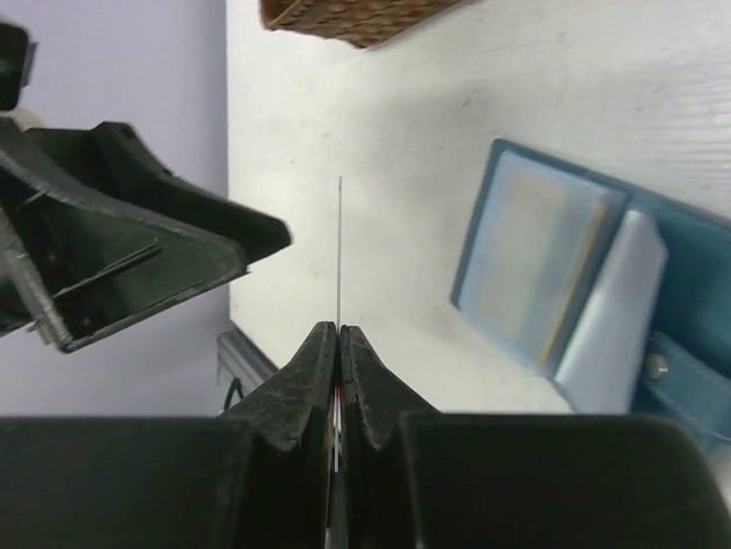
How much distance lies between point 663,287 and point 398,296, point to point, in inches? 7.8
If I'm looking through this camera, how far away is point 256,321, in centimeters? 64.9
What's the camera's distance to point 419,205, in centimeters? 33.8
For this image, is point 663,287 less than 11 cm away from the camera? nope
